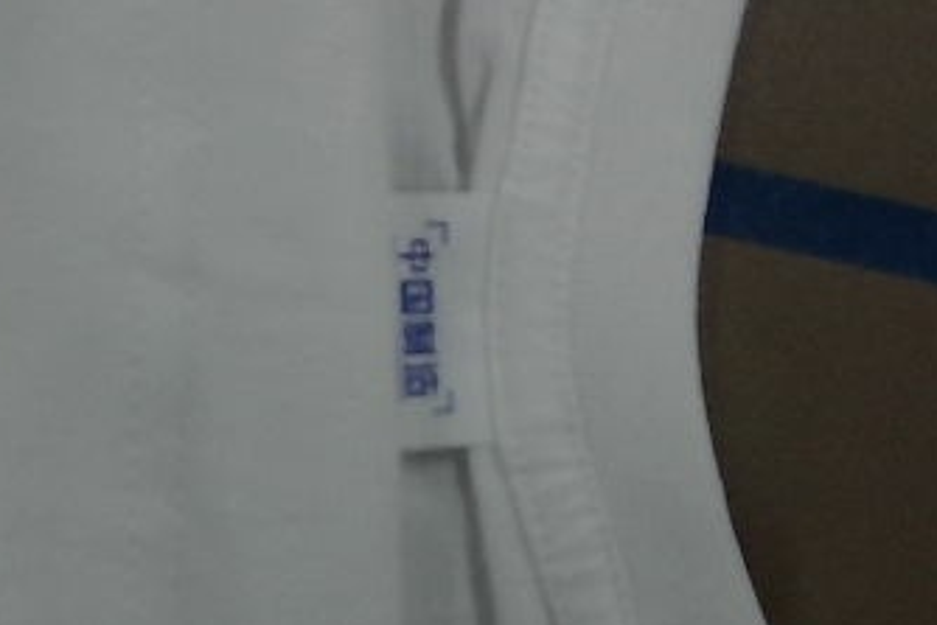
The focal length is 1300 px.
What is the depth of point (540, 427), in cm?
15.3
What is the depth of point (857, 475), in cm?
16.9
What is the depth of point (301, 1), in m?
0.15
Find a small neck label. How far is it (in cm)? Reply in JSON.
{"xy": [436, 231], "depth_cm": 15.2}
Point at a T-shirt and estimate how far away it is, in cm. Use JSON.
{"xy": [124, 37], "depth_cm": 14.1}
